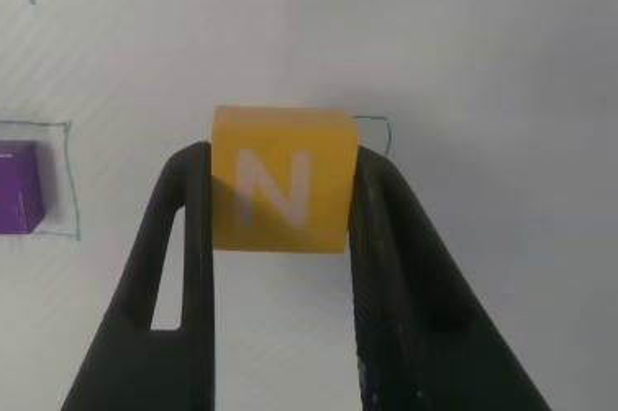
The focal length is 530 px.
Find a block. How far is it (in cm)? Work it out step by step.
Pixel: (284, 149)
Endpoints: (282, 251), (285, 109)
Apparent span = √((285 − 282)² + (251 − 109)²) = 142 px
True span ≈ 3.2 cm
Distance = focal length × true span / apparent span = 530 × 3.2 / 142 = 11.9 cm
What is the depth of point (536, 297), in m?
0.20
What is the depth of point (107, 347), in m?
0.08
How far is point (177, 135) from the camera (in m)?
0.18
